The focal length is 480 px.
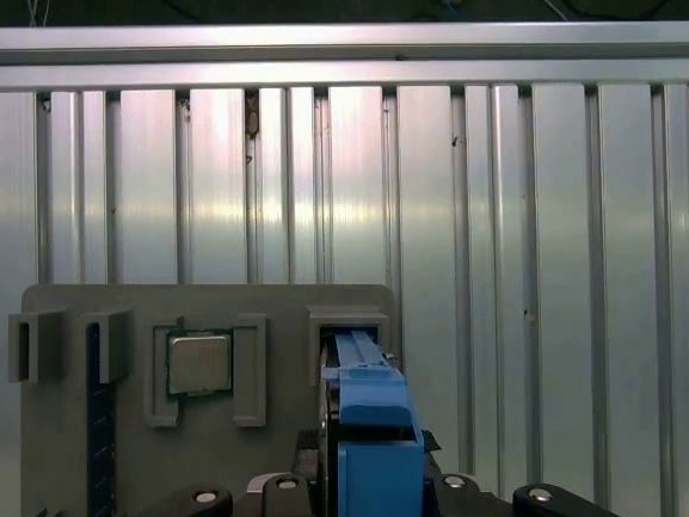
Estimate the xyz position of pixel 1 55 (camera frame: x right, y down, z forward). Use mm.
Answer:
(-200, -118, 270)

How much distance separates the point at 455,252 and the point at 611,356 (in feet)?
0.363

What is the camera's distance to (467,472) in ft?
0.894

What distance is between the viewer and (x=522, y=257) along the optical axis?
0.917 feet

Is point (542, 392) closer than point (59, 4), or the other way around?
point (542, 392)

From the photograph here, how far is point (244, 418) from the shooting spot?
0.251 metres

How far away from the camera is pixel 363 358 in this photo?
0.548 feet

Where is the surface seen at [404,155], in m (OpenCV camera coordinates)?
(0.035, -0.060, 0.278)

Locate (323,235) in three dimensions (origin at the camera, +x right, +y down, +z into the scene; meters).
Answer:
(-0.013, -0.013, 0.274)

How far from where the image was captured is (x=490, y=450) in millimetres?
273

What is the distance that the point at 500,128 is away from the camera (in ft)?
0.923

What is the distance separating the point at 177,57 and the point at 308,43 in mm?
78

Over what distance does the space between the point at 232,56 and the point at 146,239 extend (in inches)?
4.63

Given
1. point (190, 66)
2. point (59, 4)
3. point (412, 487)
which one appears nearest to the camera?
point (412, 487)

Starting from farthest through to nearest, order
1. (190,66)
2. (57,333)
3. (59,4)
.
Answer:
1. (59,4)
2. (190,66)
3. (57,333)

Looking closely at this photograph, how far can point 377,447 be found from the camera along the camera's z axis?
11.4cm

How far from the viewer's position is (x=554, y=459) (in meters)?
0.274

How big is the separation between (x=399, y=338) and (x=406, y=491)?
0.162 metres

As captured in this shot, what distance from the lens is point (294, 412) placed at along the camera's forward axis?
0.260 metres

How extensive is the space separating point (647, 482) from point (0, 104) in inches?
17.19

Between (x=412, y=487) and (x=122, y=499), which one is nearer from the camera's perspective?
(x=412, y=487)

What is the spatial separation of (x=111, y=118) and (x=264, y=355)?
16.4 cm
